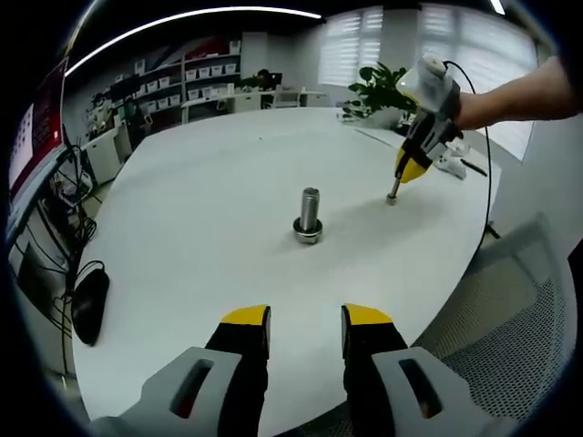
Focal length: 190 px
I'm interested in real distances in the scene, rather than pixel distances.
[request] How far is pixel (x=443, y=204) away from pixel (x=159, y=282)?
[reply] around 52.3 cm
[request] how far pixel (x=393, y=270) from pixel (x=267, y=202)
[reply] around 21.2 cm
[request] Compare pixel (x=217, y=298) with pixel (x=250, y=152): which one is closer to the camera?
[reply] pixel (x=217, y=298)
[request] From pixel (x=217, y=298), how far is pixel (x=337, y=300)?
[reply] around 12.6 cm
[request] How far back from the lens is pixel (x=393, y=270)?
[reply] around 21.6 cm
